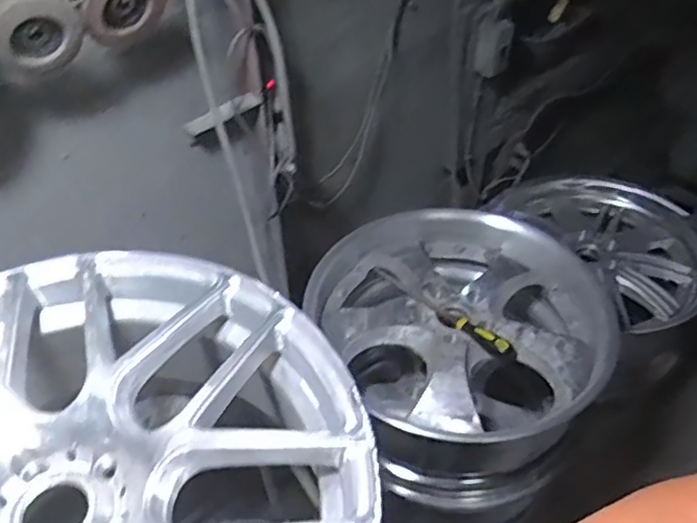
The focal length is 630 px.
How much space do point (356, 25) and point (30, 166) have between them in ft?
1.911

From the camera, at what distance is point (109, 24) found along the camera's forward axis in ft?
2.154

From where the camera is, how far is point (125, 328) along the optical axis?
2.108 feet

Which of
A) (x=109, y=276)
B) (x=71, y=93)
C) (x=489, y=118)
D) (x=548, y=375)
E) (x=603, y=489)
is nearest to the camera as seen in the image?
(x=109, y=276)

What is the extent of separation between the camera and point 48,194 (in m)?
0.759

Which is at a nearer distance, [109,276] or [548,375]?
[109,276]

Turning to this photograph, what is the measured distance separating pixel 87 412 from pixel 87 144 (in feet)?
1.251

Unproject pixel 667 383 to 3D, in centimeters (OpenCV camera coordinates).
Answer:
(75.2, 29.1, 153.2)

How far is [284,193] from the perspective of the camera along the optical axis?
982 mm

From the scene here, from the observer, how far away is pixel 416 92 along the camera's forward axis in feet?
3.852

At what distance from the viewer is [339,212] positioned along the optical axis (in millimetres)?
1172

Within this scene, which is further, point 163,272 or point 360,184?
point 360,184

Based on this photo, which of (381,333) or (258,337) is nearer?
(258,337)

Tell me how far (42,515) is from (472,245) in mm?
850

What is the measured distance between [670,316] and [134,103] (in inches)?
39.86

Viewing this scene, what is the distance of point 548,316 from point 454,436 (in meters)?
0.346

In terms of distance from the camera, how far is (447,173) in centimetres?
133.2

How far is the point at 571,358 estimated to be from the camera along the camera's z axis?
94.7 cm

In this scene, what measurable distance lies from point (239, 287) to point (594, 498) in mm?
1292

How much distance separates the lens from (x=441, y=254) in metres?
1.184

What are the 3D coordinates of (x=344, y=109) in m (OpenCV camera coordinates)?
(-0.008, -0.263, 1.110)

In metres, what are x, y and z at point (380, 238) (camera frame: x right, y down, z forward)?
(0.055, -0.039, 1.124)

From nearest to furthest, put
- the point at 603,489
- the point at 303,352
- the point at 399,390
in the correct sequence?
the point at 303,352 → the point at 399,390 → the point at 603,489
